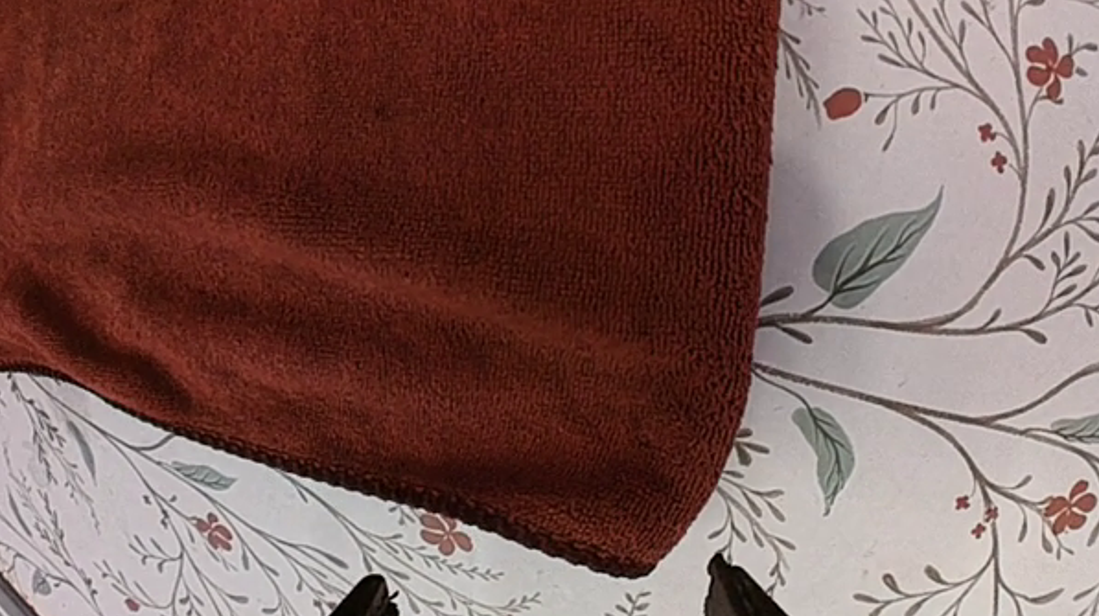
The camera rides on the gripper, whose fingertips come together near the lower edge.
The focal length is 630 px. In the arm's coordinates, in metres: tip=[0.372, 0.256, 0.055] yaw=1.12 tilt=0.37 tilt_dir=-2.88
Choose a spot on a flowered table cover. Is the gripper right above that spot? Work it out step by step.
Flowered table cover: at (923, 490)
Where the gripper would land: (590, 505)
Error right in the image ≈ 0.076 m
Error up in the image ≈ -0.002 m
Image right, in the arm's axes = (cos(yaw), sin(yaw)) = (cos(1.12), sin(1.12)) = (0.436, 0.900)
Image up, in the arm's axes = (-sin(yaw), cos(yaw)) = (-0.900, 0.436)
Move = error right · image right + error up · image up = 0.076 · (0.436, 0.900) + (-0.002) · (-0.900, 0.436) = (0.035, 0.068) m
New position = tip + move = (0.372, 0.256) + (0.035, 0.068) = (0.407, 0.324) m
Distance to move = √(0.035² + 0.068²) = 0.076 m
Lined up (within 0.02 m)? 0.076 ≥ 0.02, so no
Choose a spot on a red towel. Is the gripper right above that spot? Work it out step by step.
Red towel: at (363, 157)
Where the gripper would land: (590, 505)
Error right in the image ≈ -0.049 m
Error up in the image ≈ 0.073 m
Image right, in the arm's axes = (cos(yaw), sin(yaw)) = (cos(1.12), sin(1.12)) = (0.436, 0.900)
Image up, in the arm's axes = (-sin(yaw), cos(yaw)) = (-0.900, 0.436)
Move = error right · image right + error up · image up = -0.049 · (0.436, 0.900) + 0.073 · (-0.900, 0.436) = (-0.087, -0.012) m
New position = tip + move = (0.372, 0.256) + (-0.087, -0.012) = (0.285, 0.244) m
Distance to move = √((-0.087)² + (-0.012)²) = 0.088 m
Lined up (within 0.02 m)? 0.088 ≥ 0.02, so no
